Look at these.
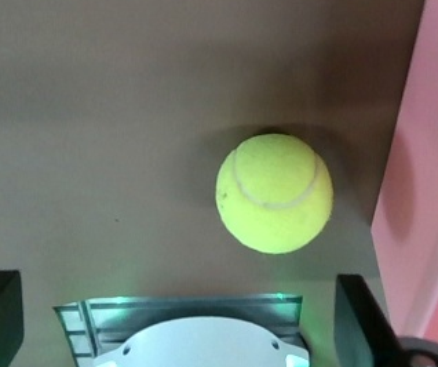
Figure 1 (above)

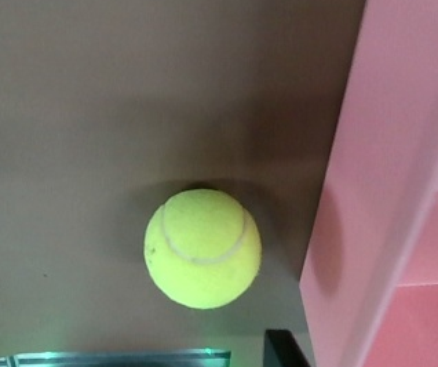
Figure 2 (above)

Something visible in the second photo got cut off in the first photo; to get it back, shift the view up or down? up
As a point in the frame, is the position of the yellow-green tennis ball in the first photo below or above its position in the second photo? above
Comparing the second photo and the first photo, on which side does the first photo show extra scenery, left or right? left
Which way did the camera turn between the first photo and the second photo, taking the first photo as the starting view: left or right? right
